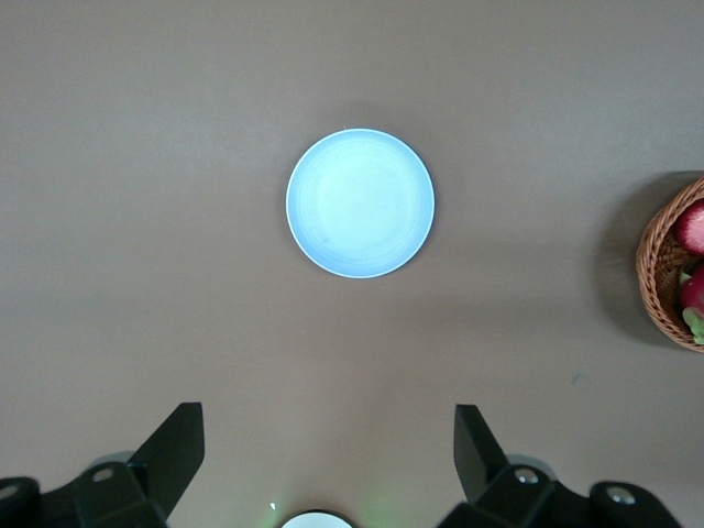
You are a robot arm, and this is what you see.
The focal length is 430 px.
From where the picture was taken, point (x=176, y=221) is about 611 mm away.
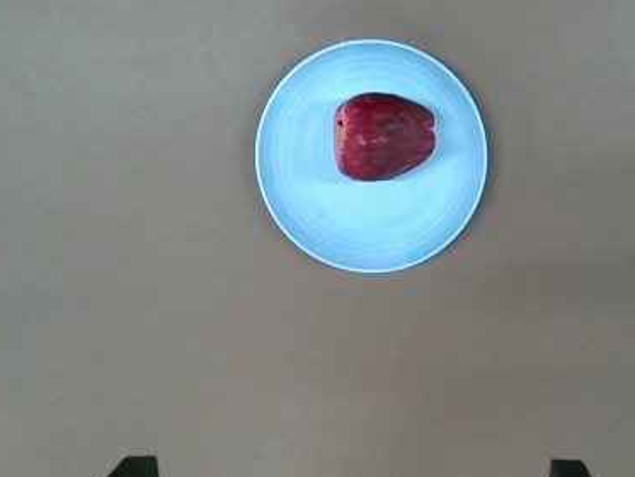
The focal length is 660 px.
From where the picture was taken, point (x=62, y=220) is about 639 mm away.
